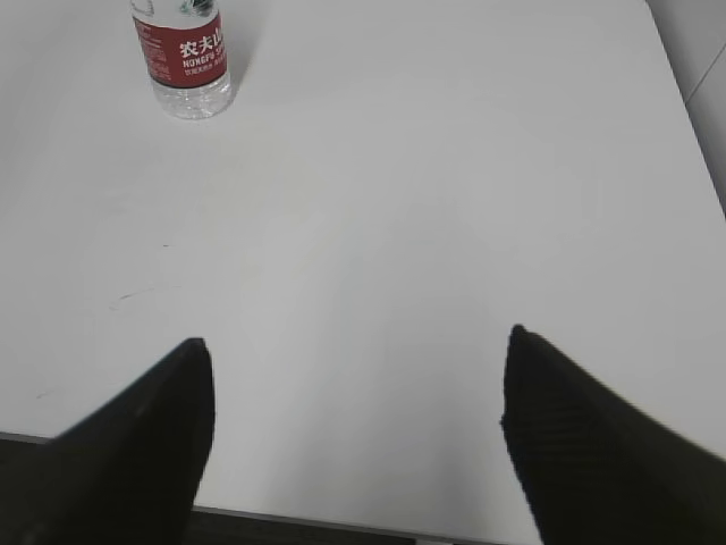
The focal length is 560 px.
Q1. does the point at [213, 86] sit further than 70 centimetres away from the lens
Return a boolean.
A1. False

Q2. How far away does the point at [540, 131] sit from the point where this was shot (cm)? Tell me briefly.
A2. Roughly 49.8 centimetres from the viewpoint.

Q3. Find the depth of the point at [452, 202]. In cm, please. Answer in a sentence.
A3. It's roughly 43.8 centimetres from the lens.

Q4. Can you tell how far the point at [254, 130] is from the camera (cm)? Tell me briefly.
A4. Roughly 46.9 centimetres from the viewpoint.

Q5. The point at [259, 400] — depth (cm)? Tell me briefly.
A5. Maybe 33.0 centimetres.

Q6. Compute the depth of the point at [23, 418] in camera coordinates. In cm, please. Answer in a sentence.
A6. That's 31.3 centimetres.

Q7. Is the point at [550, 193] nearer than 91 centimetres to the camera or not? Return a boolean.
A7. True

